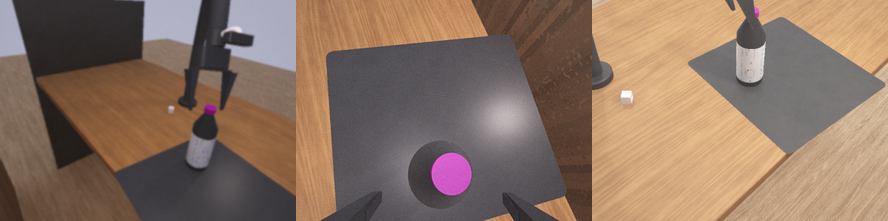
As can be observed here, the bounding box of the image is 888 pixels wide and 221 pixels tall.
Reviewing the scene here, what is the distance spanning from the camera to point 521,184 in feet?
1.15

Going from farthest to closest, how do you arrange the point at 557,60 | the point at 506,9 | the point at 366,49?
the point at 506,9, the point at 557,60, the point at 366,49

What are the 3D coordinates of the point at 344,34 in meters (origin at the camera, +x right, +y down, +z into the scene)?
(-0.195, -0.151, 0.388)

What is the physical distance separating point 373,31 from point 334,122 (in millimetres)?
195

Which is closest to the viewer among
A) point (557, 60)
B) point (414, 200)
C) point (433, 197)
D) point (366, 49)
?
point (433, 197)

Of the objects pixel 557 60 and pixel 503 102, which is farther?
pixel 557 60

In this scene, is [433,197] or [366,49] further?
[366,49]

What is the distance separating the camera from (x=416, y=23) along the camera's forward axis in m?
0.42

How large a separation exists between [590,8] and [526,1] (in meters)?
0.24

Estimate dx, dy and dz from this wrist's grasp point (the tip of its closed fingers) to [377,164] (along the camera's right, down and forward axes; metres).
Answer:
(-0.109, 0.019, 0.167)

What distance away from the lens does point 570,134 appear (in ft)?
2.22

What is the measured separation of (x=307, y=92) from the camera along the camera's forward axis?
0.34 metres

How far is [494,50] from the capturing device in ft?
1.41

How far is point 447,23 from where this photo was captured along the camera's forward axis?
0.43 m

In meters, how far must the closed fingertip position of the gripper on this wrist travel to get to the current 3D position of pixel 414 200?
0.18

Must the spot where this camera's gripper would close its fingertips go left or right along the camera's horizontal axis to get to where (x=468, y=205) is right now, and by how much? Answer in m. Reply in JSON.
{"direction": "right", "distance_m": 0.042}

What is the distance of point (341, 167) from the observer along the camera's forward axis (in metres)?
0.32

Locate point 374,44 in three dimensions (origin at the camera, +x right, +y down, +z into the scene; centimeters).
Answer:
(-13.9, -13.0, 39.0)

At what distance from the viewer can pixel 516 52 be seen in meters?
0.43

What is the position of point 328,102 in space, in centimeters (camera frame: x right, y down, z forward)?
(-20.2, -1.5, 34.5)

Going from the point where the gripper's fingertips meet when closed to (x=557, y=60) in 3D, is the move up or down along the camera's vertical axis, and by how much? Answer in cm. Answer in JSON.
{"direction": "up", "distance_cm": 23.2}

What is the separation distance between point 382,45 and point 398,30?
4.9cm

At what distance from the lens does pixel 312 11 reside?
0.39m

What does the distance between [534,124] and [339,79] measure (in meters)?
0.38

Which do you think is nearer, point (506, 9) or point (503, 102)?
point (503, 102)

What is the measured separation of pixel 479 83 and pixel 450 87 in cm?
6.1

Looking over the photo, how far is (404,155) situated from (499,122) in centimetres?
18.7
